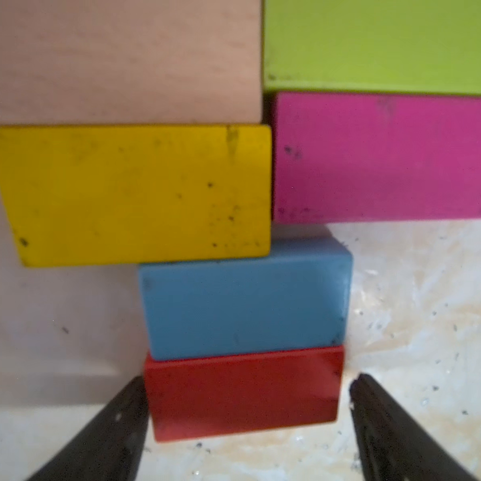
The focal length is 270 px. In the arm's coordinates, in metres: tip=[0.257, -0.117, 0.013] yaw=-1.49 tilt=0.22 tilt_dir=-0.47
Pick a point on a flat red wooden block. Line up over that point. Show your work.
Flat red wooden block: pixel (245, 396)
Where the gripper would land: (250, 390)
Offset right in the picture ≈ -0.002 m
Offset up in the picture ≈ 0.007 m, ignoring height (the point only appears below the landing spot because of the viewpoint)
Picture right, in the arm's axes = (cos(yaw), sin(yaw)) = (cos(-1.49), sin(-1.49)) = (0.081, -0.997)
Picture up, in the arm's axes = (-sin(yaw), cos(yaw)) = (0.997, 0.081)
Move = offset right × picture right + offset up × picture up = -0.002 × (0.081, -0.997) + 0.007 × (0.997, 0.081) = (0.007, 0.003) m
Goal = tip + move = (0.257, -0.117) + (0.007, 0.003) = (0.264, -0.114) m
Distance to move = √(0.007² + 0.003²) = 0.008 m
Lined up before moving (within 0.02 m)? 0.008 < 0.02, so yes
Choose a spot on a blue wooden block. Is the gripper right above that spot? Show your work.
Blue wooden block: pixel (245, 306)
Where the gripper would land: (250, 390)
Offset right in the picture ≈ -0.002 m
Offset up in the picture ≈ 0.036 m
Picture right, in the arm's axes = (cos(yaw), sin(yaw)) = (cos(-1.49), sin(-1.49)) = (0.081, -0.997)
Picture up, in the arm's axes = (-sin(yaw), cos(yaw)) = (0.997, 0.081)
Move = offset right × picture right + offset up × picture up = -0.002 × (0.081, -0.997) + 0.036 × (0.997, 0.081) = (0.036, 0.005) m
Goal = tip + move = (0.257, -0.117) + (0.036, 0.005) = (0.293, -0.112) m
Distance to move = √(0.036² + 0.005²) = 0.036 m
Lined up (within 0.02 m)? 0.036 ≥ 0.02, so no
